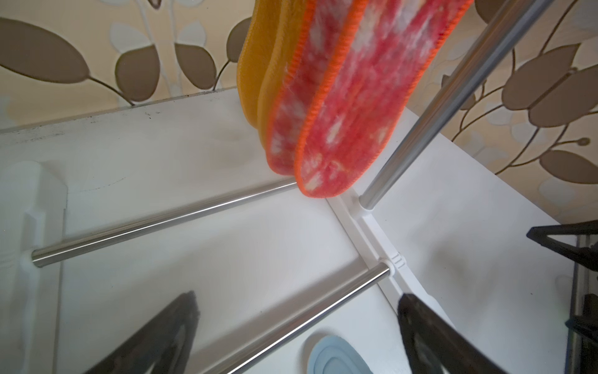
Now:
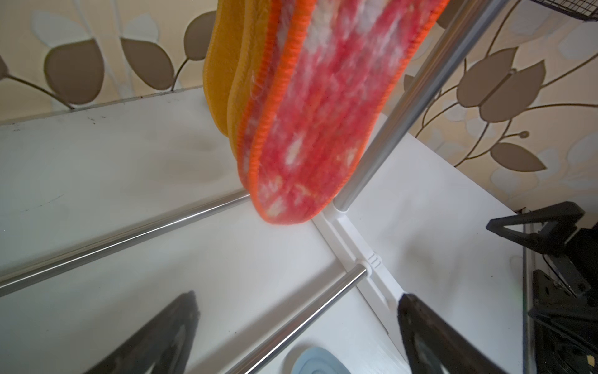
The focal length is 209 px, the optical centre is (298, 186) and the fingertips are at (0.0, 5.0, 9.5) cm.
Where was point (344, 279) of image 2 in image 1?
[364, 276]
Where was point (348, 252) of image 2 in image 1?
[371, 250]
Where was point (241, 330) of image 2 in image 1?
[265, 311]
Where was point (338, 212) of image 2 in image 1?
[364, 210]
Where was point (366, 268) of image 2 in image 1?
[389, 267]
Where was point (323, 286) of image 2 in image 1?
[344, 281]
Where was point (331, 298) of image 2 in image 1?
[350, 293]
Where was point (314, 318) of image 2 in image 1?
[330, 310]
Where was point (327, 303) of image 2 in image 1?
[345, 297]
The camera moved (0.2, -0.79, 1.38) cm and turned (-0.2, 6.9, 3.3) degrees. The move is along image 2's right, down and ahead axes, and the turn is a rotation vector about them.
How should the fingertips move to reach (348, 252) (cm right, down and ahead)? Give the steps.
Match in image 1: (371, 250)
Lens distortion: small
Without the rotation = (371, 250) rotated by (0.2, -6.9, -3.3) degrees = (347, 244)
Shift in y = 244 − 252 = -8 px, too small to triangulate
Depth ≈ 28.5 cm
Right of the camera ≈ 6.7 cm
Down from the camera ≈ 8.5 cm
From the fingertips = (right, down, depth) − fingertips = (6.7, 8.5, 28.5) − (0.0, 5.0, 9.5) = (6.7, 3.5, 19.0) cm
Between the fingers? no
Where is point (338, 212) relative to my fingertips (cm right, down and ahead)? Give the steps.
Match in image 1: (364, 210)
Lens distortion: small
Without the rotation = (364, 210) rotated by (0.2, -6.9, -3.3) degrees = (338, 206)
Shift in y = 206 − 212 = -6 px, too small to triangulate
Depth ≈ 29.0 cm
Right of the camera ≈ 5.6 cm
Down from the camera ≈ 3.4 cm
From the fingertips = (right, down, depth) − fingertips = (5.6, 3.4, 29.0) − (0.0, 5.0, 9.5) = (5.6, -1.6, 19.5) cm
Between the fingers? no
